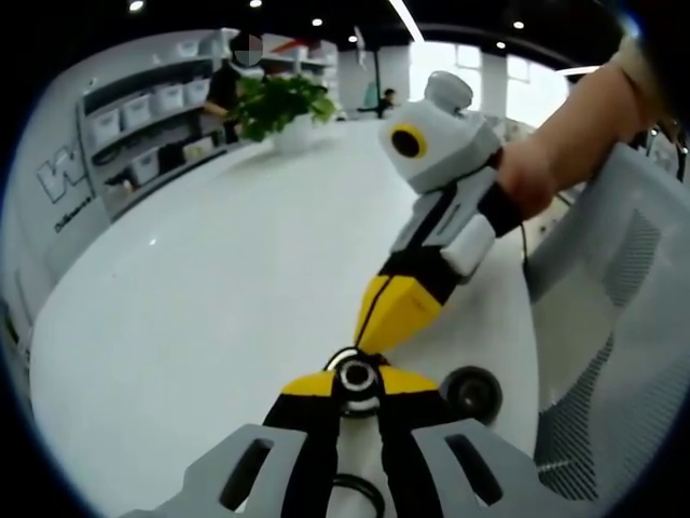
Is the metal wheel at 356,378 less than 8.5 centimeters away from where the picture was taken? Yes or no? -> no
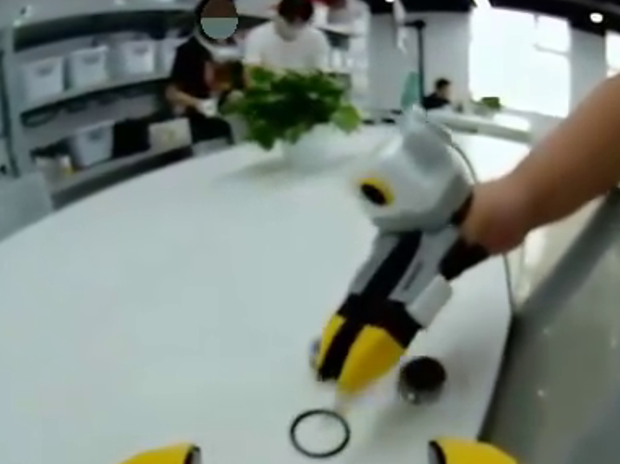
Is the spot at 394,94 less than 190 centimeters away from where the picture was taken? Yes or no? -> no
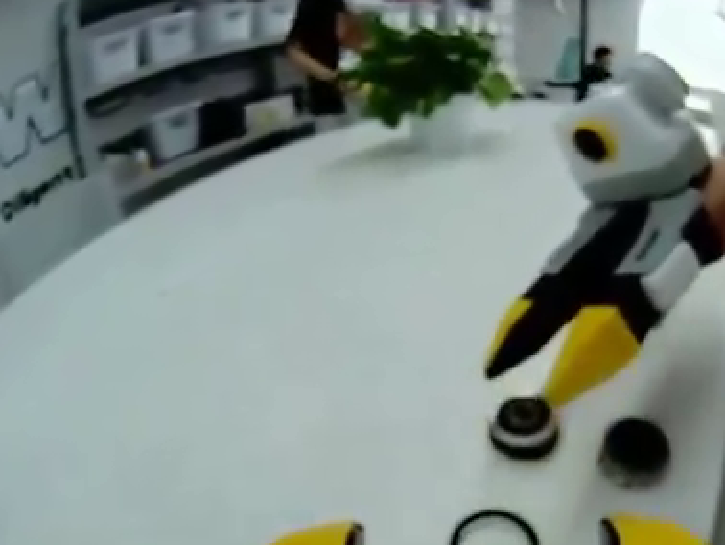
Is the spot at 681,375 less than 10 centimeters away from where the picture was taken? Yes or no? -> no
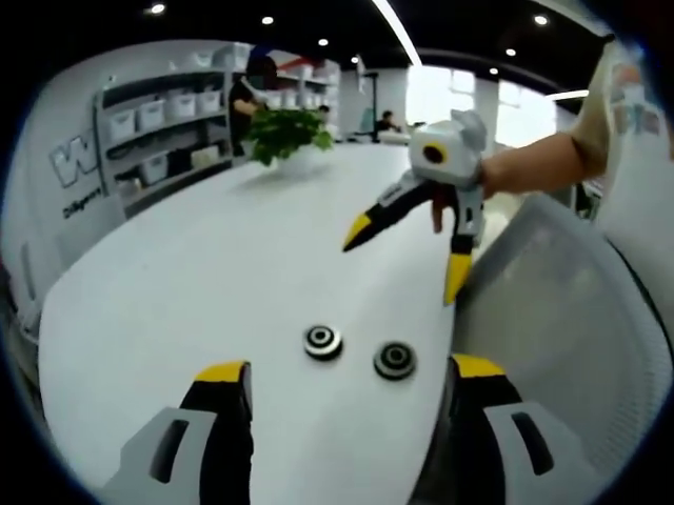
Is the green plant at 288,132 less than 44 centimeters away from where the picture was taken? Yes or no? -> no
